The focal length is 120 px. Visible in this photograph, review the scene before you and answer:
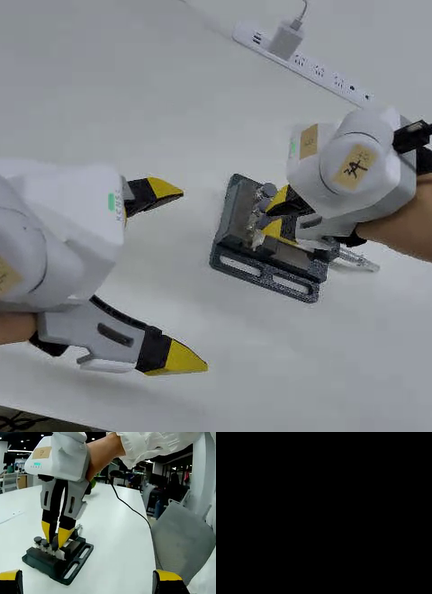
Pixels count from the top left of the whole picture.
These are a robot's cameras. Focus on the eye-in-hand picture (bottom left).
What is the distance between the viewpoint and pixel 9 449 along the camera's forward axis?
3.78 meters

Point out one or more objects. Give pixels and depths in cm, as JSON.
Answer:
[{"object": "upright vial", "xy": [52, 551], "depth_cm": 20.9}]

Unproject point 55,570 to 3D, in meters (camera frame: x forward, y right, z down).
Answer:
(0.187, -0.095, 0.109)

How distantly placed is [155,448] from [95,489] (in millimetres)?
1144

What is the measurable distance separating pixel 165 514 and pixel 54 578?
1.533ft

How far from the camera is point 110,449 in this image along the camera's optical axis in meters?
0.18

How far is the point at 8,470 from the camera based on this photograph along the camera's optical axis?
104.43 inches

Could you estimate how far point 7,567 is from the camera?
17.4cm

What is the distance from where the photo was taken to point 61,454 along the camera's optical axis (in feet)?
0.36

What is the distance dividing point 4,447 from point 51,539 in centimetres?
655.6

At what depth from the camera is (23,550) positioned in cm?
24.3

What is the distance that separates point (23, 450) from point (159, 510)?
255.96 inches

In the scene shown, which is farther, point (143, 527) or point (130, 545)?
point (143, 527)

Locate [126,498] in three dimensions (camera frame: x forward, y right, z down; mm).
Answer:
(1069, 167, -135)

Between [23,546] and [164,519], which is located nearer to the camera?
[23,546]

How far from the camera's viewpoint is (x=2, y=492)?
223.3cm

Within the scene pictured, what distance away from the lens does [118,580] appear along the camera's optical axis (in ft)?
0.76

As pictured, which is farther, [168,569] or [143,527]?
[143,527]
